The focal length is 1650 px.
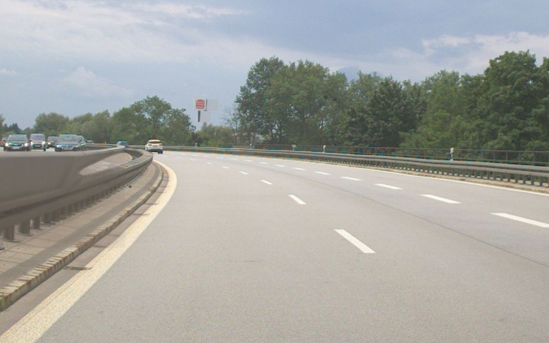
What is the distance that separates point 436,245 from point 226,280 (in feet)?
22.0

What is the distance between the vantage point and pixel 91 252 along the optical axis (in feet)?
69.9

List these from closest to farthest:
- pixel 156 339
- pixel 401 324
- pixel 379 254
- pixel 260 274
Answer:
pixel 156 339 → pixel 401 324 → pixel 260 274 → pixel 379 254

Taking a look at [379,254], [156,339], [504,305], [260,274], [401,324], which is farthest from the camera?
[379,254]

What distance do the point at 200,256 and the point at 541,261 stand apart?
4.29 m

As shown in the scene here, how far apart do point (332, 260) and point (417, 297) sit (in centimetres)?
485

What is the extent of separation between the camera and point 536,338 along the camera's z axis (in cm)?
1259

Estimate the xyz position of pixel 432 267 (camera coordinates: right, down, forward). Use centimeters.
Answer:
(186, 112, 1944)

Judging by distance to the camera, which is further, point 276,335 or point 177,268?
point 177,268

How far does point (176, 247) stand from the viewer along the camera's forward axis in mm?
23228

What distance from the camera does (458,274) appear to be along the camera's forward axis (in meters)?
18.6

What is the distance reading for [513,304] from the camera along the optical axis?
15.4 meters

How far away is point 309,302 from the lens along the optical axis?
607 inches

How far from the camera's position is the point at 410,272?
19.1m

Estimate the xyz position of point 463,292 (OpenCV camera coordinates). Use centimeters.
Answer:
(188, 120, 1642)

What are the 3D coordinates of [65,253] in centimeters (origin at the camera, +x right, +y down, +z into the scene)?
(-255, 99, 2007)

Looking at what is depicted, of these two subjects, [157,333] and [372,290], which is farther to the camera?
[372,290]

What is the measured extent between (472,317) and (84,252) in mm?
7503

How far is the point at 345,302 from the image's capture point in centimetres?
1545

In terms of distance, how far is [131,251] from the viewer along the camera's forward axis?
21927mm

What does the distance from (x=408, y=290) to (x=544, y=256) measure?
5.20 m

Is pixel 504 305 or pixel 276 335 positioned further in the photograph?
pixel 504 305

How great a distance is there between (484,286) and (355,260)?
13.1 ft
